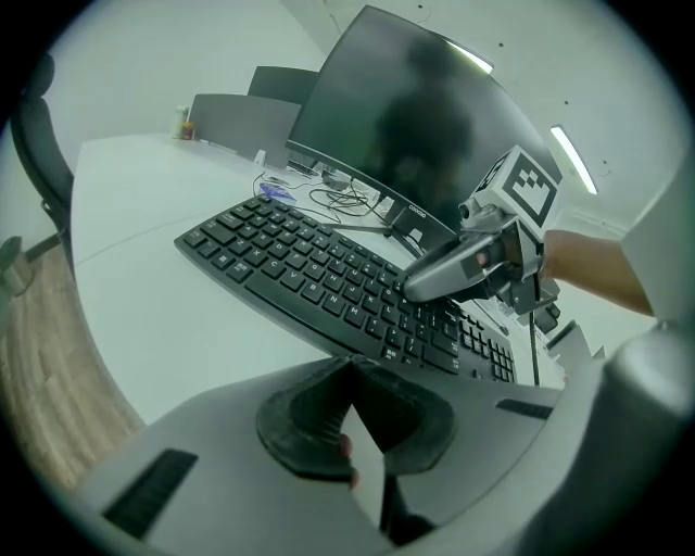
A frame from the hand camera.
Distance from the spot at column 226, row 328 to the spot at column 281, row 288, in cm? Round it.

5 centimetres.

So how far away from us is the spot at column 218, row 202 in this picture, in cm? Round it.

21 centimetres.

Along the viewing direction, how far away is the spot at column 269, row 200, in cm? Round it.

18 centimetres.

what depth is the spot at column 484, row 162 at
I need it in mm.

245 millimetres.

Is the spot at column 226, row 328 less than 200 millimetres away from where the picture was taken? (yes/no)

Yes.

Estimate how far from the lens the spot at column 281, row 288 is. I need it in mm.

119 millimetres.

